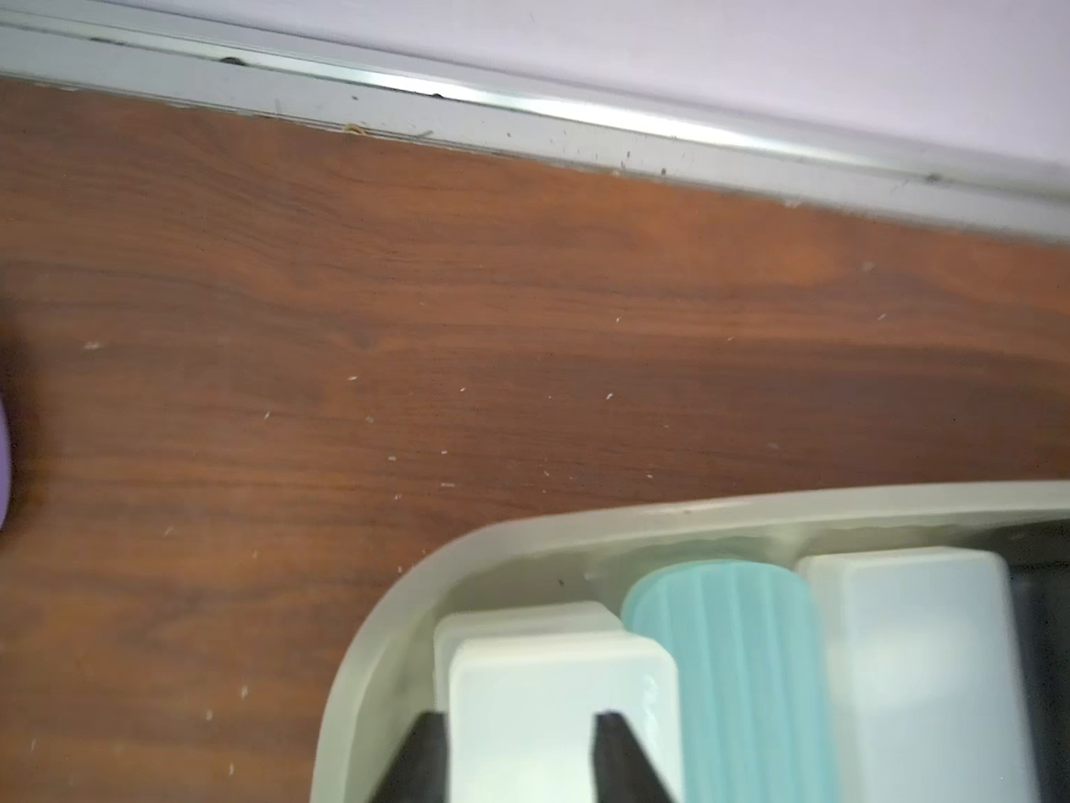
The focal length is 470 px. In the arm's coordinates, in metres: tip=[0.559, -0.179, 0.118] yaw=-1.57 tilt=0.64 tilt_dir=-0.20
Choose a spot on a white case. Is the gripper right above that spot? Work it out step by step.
White case: at (574, 676)
Spot straight below the gripper: (496, 648)
Error right in the picture ~ 0.024 m
Error up in the picture ~ -0.009 m
Picture right, in the arm's axes = (cos(yaw), sin(yaw)) = (cos(-1.57), sin(-1.57)) = (0.001, -1.000)
Picture up, in the arm's axes = (-sin(yaw), cos(yaw)) = (1.000, 0.001)
Move = error right * picture right + error up * picture up = 0.024 * (0.001, -1.000) + (-0.009) * (1.000, 0.001) = (-0.009, -0.024) m
Target = tip + move = (0.559, -0.179) + (-0.009, -0.024) = (0.550, -0.203) m
Length of the move = sqrt((-0.009)**2 + (-0.024)**2) = 0.026 m
Lined up (within 0.02 m)? 0.026 >= 0.02, so no
